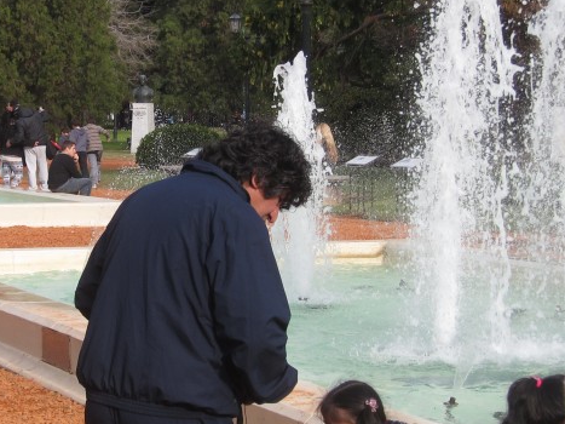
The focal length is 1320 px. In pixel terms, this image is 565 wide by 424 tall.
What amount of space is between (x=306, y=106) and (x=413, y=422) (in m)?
9.25

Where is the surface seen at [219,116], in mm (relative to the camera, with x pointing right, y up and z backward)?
(-1987, 3008, -41617)

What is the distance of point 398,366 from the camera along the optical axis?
27.0ft

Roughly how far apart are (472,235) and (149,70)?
123ft

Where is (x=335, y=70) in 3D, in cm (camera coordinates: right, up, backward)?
(96, 256, -2397)

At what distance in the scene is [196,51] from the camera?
4078cm

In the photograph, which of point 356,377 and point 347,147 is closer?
point 356,377

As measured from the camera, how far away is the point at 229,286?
3061mm

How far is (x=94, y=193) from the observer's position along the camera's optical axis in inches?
986

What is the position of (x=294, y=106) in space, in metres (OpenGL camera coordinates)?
(0.13, 1.13, -14.04)

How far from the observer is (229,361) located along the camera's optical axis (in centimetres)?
312

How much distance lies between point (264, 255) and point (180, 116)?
4124cm

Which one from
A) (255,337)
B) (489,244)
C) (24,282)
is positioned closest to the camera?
(255,337)

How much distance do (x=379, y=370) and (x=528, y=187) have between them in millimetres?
14245

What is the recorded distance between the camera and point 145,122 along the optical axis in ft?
120

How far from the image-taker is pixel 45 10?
3492 cm

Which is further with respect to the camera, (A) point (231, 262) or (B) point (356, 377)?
(B) point (356, 377)

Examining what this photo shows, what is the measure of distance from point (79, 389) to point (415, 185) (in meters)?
15.8

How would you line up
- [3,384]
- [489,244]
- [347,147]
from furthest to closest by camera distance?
1. [347,147]
2. [489,244]
3. [3,384]

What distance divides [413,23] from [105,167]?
12.5 m

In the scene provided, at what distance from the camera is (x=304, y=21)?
1927cm

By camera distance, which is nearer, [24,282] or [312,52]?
[24,282]

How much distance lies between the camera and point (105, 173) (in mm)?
31702
